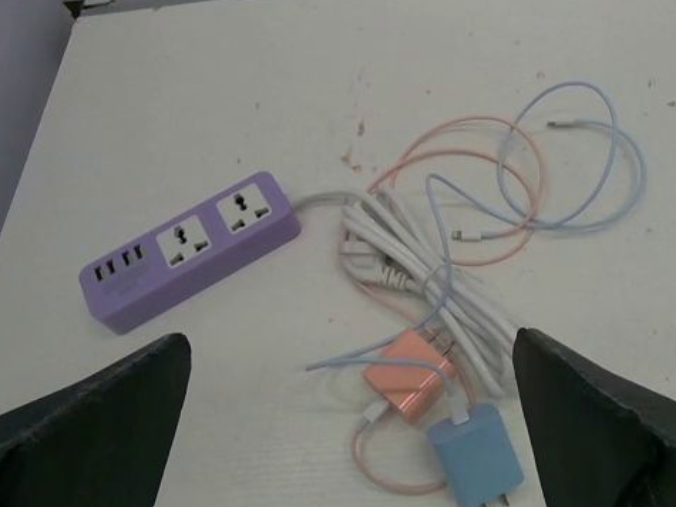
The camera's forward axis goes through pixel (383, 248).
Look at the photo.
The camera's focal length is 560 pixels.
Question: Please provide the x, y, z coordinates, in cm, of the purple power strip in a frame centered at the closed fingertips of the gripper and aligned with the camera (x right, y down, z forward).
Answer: (-11.1, -3.2, 25.1)

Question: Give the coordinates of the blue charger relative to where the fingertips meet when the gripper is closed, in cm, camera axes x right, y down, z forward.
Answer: (5.8, 8.7, 15.6)

